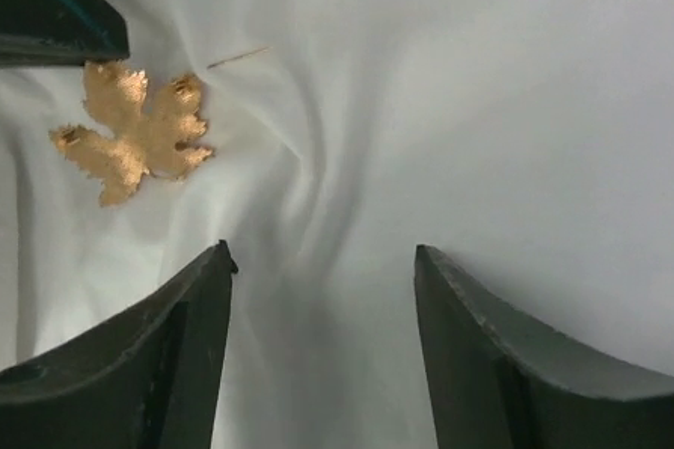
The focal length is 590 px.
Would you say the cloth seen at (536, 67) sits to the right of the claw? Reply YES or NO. YES
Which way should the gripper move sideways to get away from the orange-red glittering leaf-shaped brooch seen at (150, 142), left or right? right
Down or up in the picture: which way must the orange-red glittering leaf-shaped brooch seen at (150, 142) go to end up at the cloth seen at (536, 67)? up
